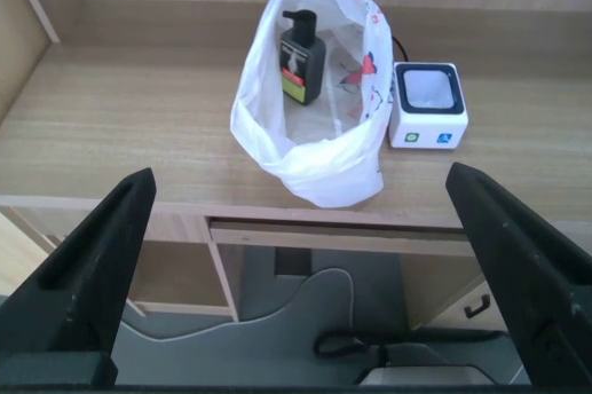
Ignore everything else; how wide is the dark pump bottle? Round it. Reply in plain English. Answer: Around 6cm, I'd say.
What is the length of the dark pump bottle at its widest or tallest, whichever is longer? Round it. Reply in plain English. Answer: I'd say 13cm.
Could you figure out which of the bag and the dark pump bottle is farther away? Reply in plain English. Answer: The dark pump bottle is the farther one.
